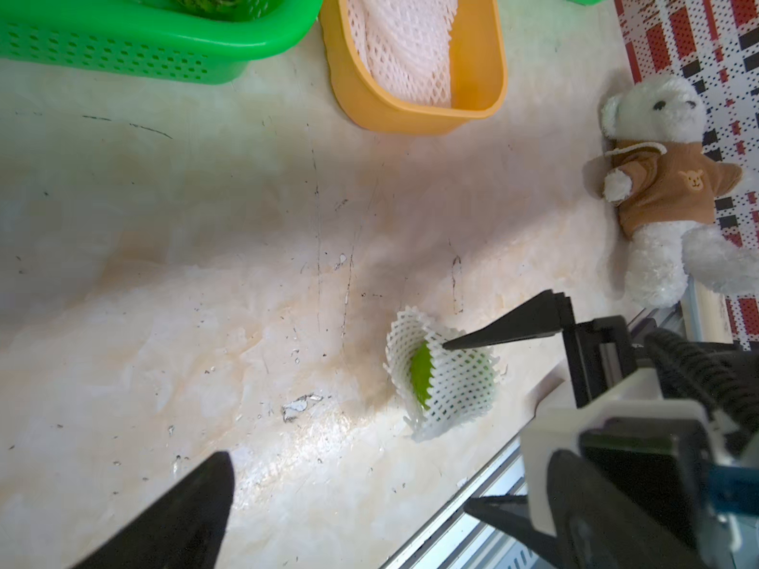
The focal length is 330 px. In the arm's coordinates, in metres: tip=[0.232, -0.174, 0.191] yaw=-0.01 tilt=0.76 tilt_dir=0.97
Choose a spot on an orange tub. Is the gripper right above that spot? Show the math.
Orange tub: at (377, 111)
Where the gripper would land: (280, 386)
Error right in the picture ≈ 0.057 m
Error up in the picture ≈ 0.206 m
Picture right, in the arm's axes = (cos(yaw), sin(yaw)) = (cos(-0.01), sin(-0.01)) = (1.000, -0.010)
Picture up, in the arm's axes = (-sin(yaw), cos(yaw)) = (0.010, 1.000)
Move = error right · picture right + error up · picture up = 0.057 · (1.000, -0.010) + 0.206 · (0.010, 1.000) = (0.059, 0.205) m
New position = tip + move = (0.232, -0.174) + (0.059, 0.205) = (0.291, 0.031) m
Distance to move = √(0.059² + 0.205²) = 0.213 m
Lined up (within 0.02 m)? 0.213 ≥ 0.02, so no
